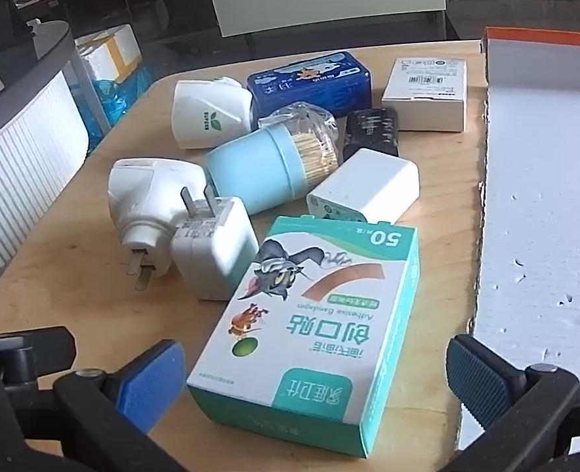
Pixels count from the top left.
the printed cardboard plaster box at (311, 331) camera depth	184 mm
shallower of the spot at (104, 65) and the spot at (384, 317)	the spot at (384, 317)
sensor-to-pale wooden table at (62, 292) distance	281 mm
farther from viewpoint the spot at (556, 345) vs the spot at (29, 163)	the spot at (29, 163)
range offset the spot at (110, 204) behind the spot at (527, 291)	62 mm
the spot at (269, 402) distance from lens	166 mm
